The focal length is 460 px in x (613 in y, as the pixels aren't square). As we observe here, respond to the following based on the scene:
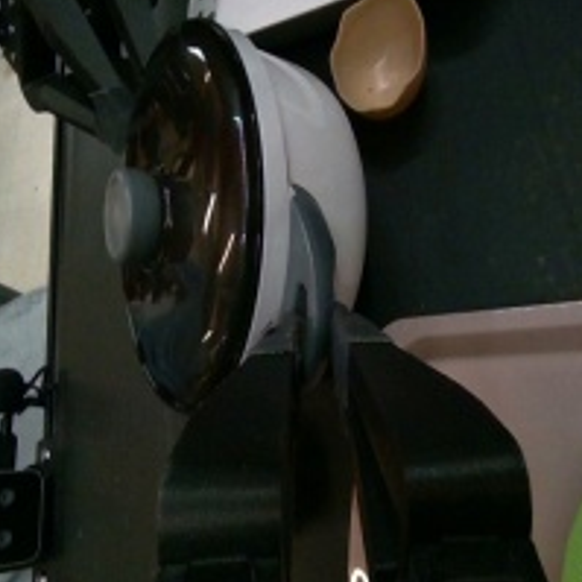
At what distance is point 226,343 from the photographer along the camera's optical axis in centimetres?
13.7

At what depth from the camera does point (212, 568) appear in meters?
0.070

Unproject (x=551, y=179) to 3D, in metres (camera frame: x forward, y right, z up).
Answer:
(0.183, 0.105, 0.034)

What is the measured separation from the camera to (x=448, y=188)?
20.4 cm

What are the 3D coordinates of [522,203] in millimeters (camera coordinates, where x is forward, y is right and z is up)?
(187, 95, 27)

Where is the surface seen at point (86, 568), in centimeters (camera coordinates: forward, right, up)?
(28.7, -12.8, -13.0)

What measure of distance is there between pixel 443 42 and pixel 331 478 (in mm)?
164

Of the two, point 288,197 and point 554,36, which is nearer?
point 288,197

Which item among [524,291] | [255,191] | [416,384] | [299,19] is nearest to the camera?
[416,384]

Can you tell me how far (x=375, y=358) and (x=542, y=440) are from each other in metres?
0.098

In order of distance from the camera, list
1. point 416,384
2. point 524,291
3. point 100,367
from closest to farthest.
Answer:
point 416,384, point 524,291, point 100,367

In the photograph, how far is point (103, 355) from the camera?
1.025 ft

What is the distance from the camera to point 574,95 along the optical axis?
18.4cm

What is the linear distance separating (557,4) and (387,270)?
0.112m

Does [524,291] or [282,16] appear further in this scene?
[282,16]

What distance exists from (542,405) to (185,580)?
0.148 m

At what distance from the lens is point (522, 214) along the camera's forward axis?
0.186 meters

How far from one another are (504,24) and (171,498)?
21.1cm

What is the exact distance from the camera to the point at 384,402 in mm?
90

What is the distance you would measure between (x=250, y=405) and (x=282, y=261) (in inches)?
2.05

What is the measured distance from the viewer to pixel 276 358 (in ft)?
0.365

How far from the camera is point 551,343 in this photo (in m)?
0.170

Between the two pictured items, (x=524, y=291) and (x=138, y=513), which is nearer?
(x=524, y=291)
